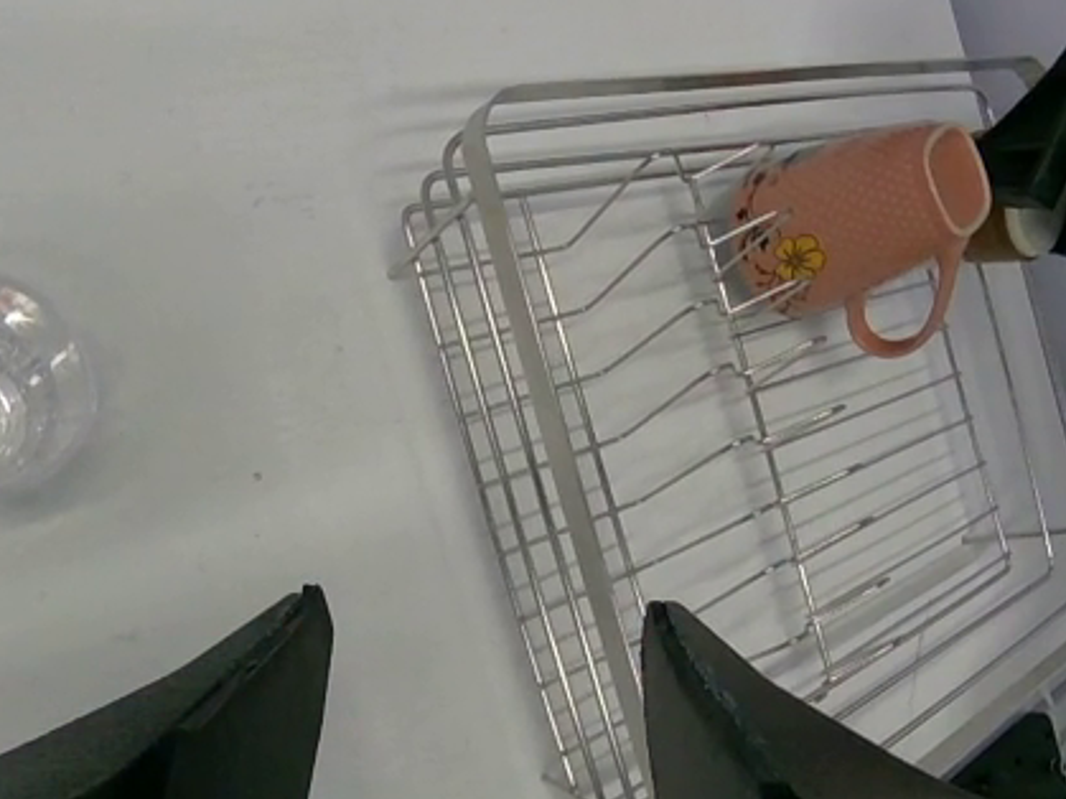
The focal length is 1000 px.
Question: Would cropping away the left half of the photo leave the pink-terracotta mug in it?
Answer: Yes

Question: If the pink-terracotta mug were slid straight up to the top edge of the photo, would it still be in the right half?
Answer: Yes

